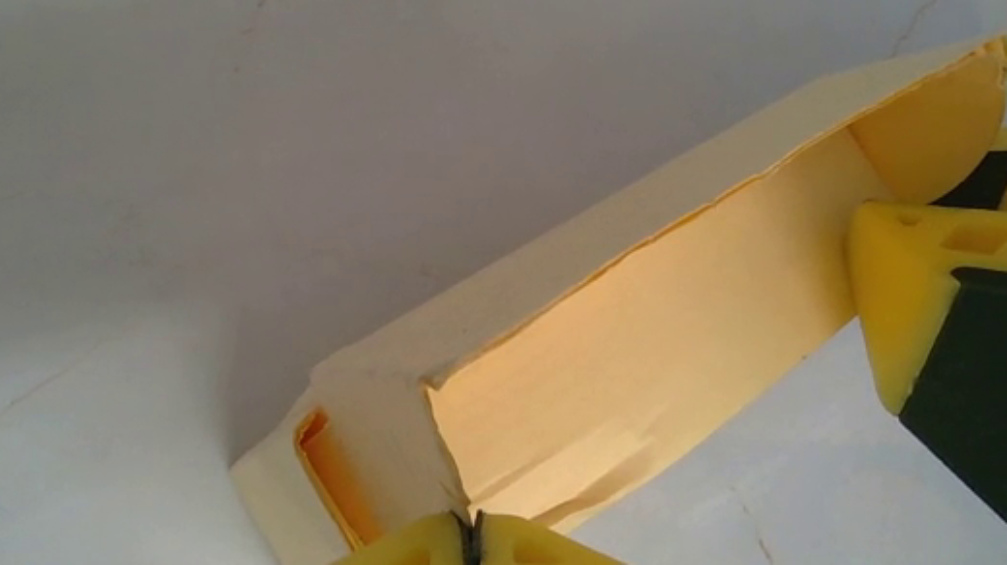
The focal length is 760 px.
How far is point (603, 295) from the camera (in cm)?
13.2
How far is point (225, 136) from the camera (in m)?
0.21
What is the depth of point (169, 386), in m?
0.19
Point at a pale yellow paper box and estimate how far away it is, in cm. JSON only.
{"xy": [572, 370], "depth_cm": 12.8}
